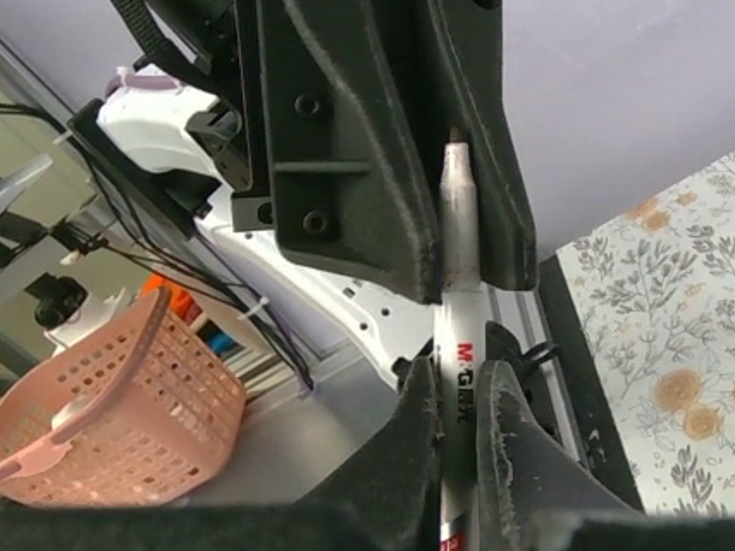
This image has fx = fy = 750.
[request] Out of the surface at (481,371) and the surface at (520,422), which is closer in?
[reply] The surface at (520,422)
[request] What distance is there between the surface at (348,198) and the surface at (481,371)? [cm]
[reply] 6.6 cm
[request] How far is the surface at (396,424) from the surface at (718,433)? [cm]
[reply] 47.3 cm
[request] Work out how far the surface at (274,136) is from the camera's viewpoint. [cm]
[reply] 19.0 cm
